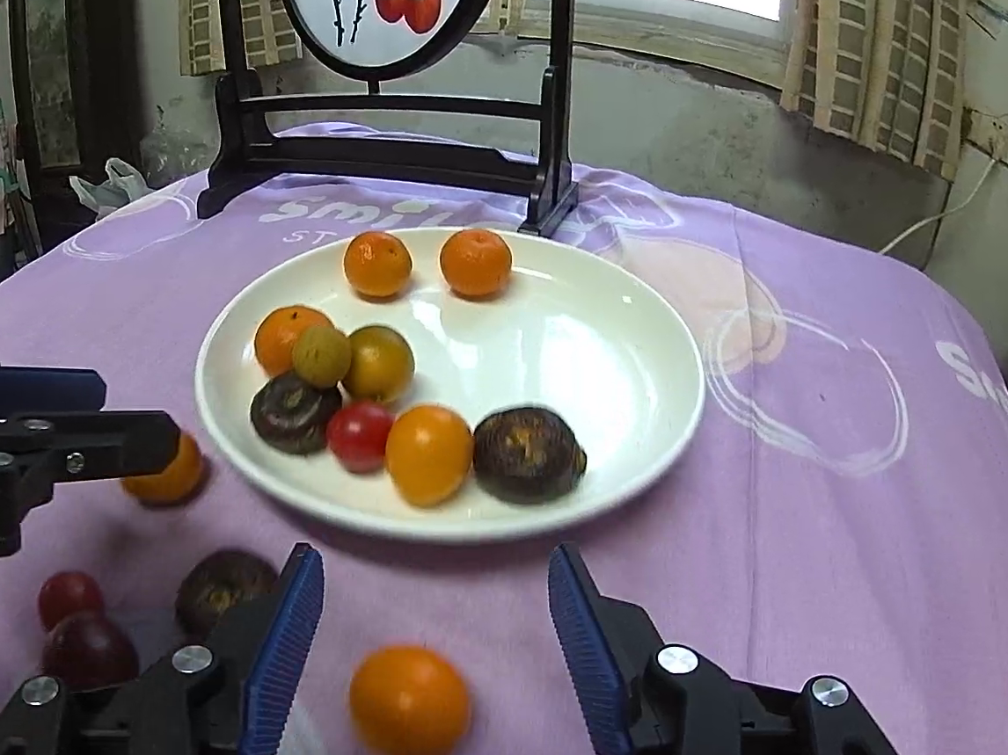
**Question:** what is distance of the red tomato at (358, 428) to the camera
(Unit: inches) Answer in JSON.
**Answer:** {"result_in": 8.7}

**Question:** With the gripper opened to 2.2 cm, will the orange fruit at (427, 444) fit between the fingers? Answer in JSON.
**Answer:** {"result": false}

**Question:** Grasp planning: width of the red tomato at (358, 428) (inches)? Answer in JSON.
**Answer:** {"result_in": 1.0}

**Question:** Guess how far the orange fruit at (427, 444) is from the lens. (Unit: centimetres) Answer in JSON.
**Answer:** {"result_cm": 20.8}

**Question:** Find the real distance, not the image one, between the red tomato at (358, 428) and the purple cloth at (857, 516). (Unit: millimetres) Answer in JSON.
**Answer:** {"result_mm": 243}

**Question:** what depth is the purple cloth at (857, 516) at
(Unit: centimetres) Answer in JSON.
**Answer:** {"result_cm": 20.4}

